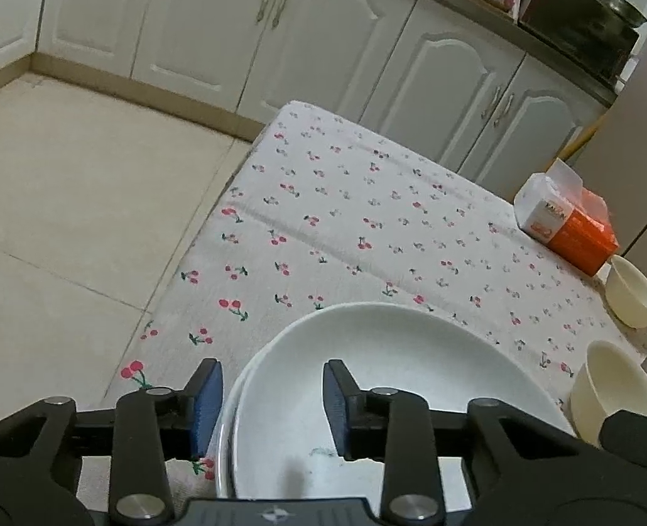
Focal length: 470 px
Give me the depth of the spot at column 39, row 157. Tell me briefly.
The camera sees the spot at column 39, row 157 at a depth of 0.988 m.
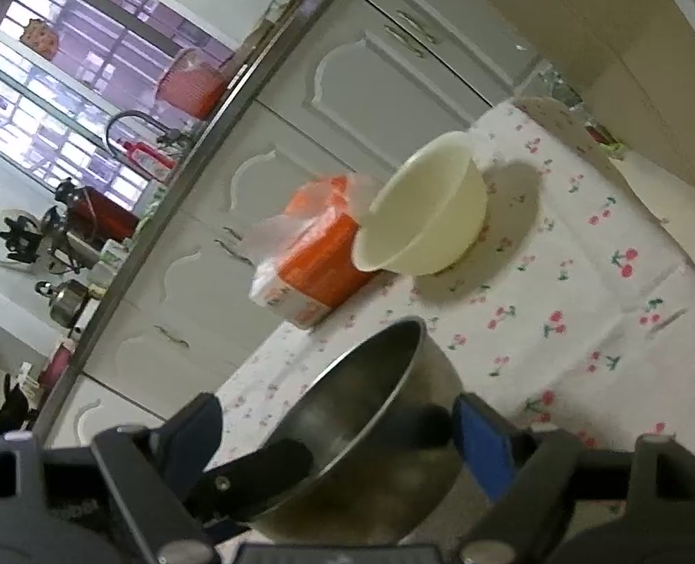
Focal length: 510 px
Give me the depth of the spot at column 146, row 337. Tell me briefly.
The camera sees the spot at column 146, row 337 at a depth of 1.539 m.
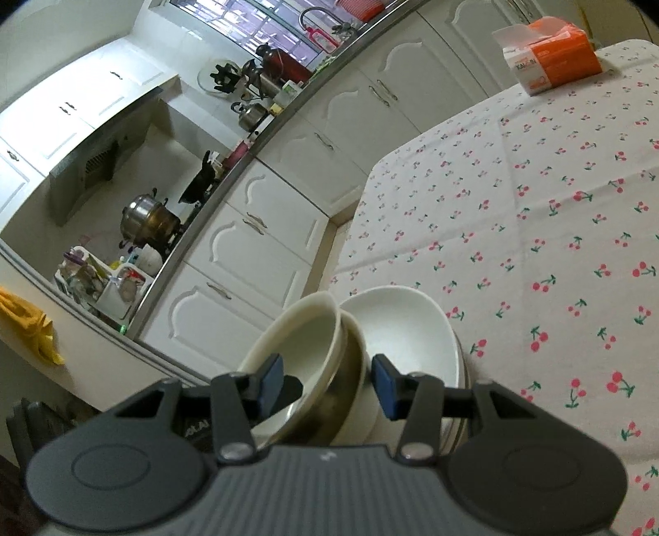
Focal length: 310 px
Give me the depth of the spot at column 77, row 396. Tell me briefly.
The camera sees the spot at column 77, row 396 at a depth of 0.566 m.
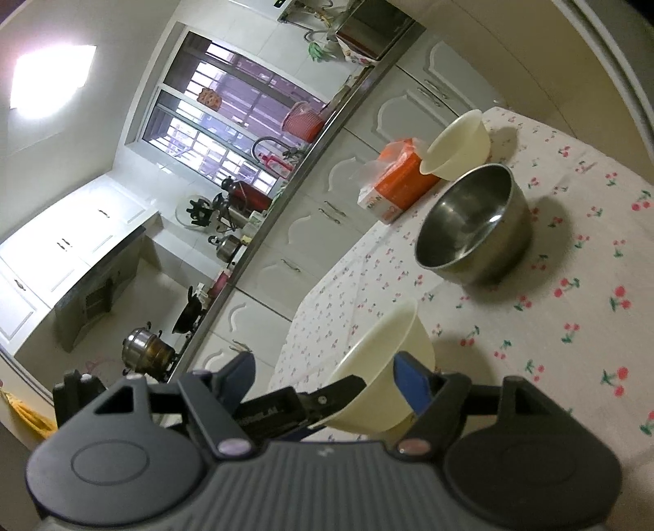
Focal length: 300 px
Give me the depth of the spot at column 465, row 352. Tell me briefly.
The camera sees the spot at column 465, row 352 at a depth of 0.183 m.
